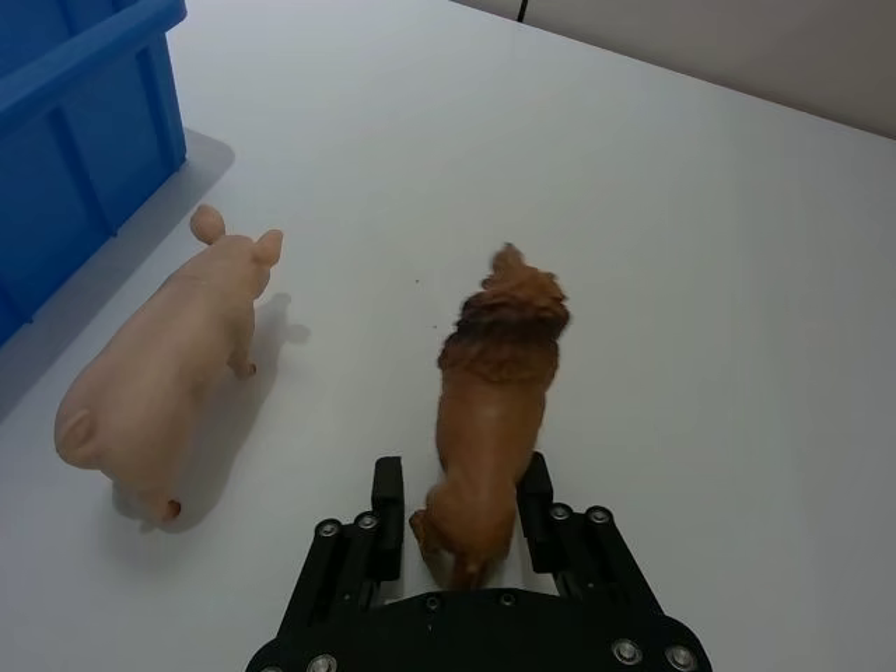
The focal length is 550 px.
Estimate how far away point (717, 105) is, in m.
0.372
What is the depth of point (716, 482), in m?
0.200
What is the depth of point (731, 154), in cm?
33.9
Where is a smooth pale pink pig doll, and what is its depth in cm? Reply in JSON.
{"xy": [126, 419], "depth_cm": 13.0}
